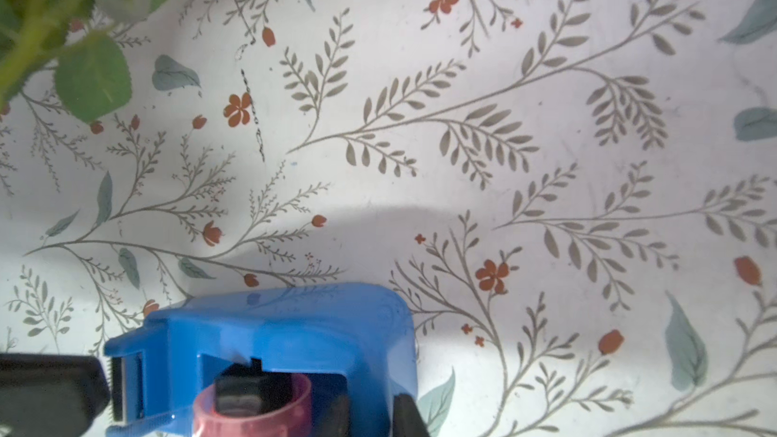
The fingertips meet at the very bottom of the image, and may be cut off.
Q: tool tip to the roll, in tool frame
Report lengths in mm.
A: left: 34mm; down: 0mm; back: 4mm
